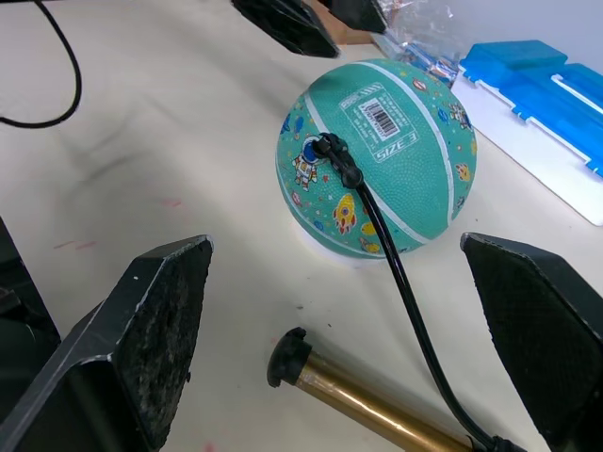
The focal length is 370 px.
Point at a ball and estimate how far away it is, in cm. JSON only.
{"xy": [405, 127], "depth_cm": 25.7}
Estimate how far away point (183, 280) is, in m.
0.08
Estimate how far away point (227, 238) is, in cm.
34.4
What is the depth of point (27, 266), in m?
0.29
